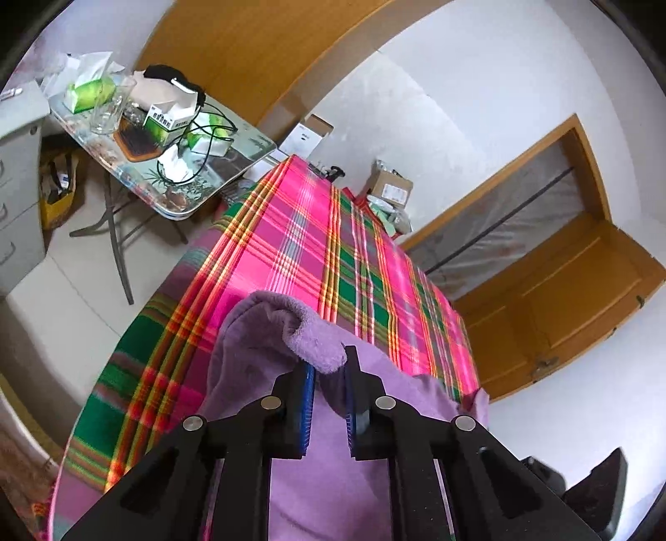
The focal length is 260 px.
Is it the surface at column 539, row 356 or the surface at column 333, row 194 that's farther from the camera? surface at column 539, row 356
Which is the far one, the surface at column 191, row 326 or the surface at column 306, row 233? surface at column 306, row 233
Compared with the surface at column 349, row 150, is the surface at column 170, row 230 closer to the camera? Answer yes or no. yes
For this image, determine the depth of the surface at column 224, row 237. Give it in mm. 264
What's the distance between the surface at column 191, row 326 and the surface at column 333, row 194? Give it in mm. 461
